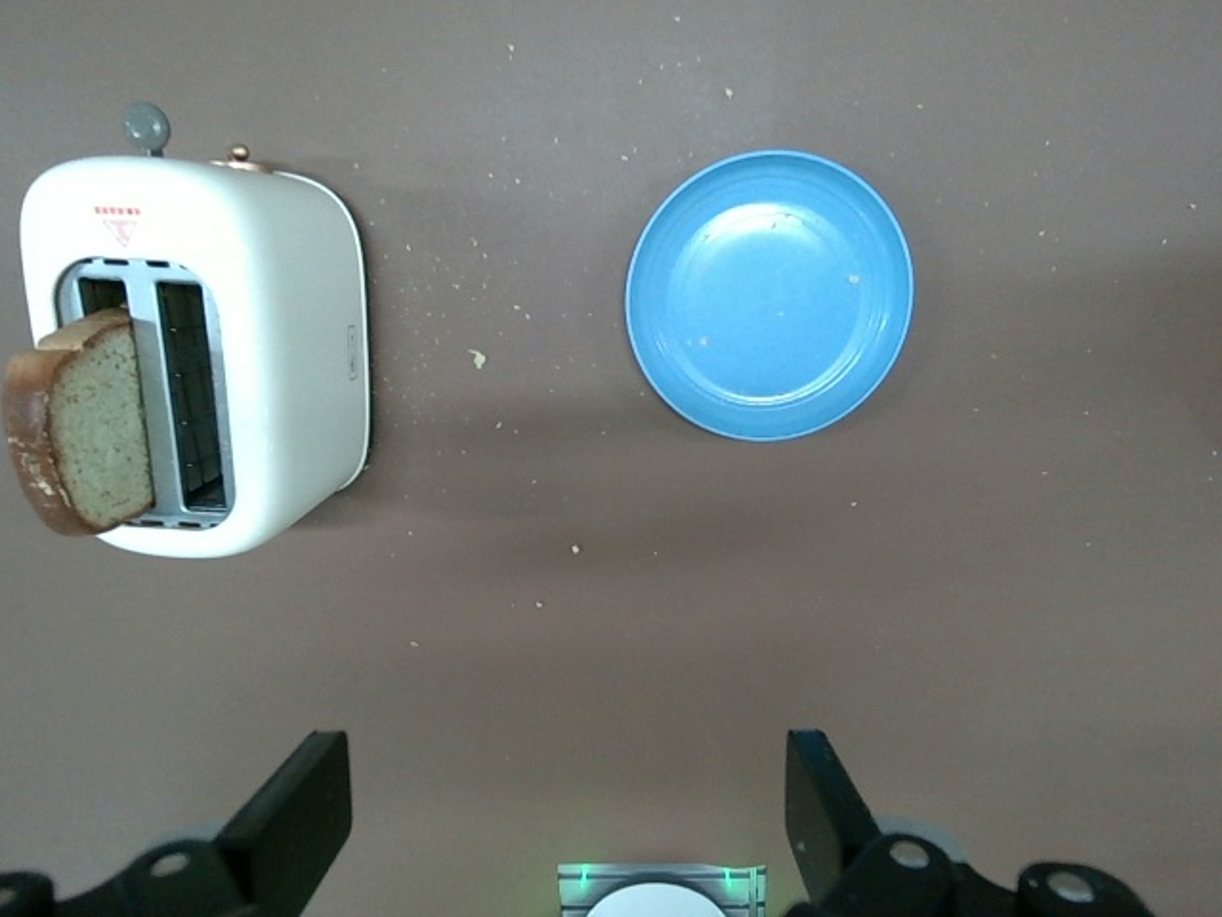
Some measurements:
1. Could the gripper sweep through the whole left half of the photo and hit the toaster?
yes
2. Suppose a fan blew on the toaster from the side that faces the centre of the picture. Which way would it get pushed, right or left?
left
